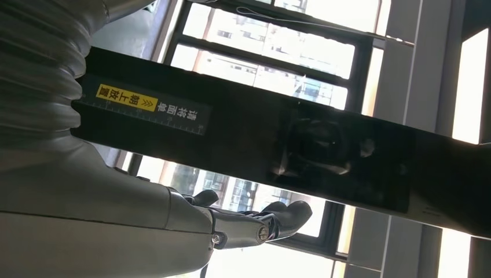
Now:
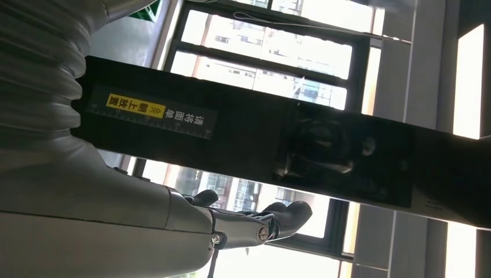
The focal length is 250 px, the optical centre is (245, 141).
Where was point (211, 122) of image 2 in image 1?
[205, 117]
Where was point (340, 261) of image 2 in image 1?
[334, 261]
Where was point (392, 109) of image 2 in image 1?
[392, 111]
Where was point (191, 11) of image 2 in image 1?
[193, 4]
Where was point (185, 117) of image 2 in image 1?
[178, 111]
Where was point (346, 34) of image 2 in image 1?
[349, 33]
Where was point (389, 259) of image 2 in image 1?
[382, 260]
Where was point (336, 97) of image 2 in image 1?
[337, 97]
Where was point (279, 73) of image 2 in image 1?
[281, 71]
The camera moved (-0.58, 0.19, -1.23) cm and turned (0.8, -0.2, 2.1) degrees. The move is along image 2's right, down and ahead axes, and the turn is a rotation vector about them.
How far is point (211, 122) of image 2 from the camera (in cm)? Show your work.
Same point in image 1: (205, 117)
Lens distortion: small
With the camera's turn undone = (205, 117) rotated by (-0.8, 0.2, -2.1) degrees = (205, 122)
Shift in x = 205 - 211 = -6 px, too small to triangulate
Depth ≈ 40.1 cm
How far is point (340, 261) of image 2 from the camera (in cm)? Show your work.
Same point in image 1: (334, 261)
Lens distortion: small
With the camera's turn undone = (334, 261) rotated by (-0.8, 0.2, -2.1) degrees = (340, 262)
Shift in y = 262 - 261 = 1 px, too small to triangulate
Depth ≈ 259.5 cm
